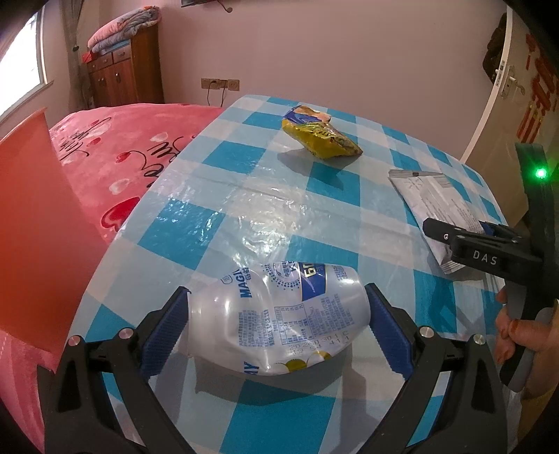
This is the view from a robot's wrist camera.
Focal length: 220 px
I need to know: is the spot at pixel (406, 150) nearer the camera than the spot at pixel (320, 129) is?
nope

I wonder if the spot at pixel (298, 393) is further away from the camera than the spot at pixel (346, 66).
nope

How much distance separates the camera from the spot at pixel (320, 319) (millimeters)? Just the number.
94

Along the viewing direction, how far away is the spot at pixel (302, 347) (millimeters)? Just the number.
88

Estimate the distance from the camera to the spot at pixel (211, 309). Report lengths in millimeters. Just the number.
96

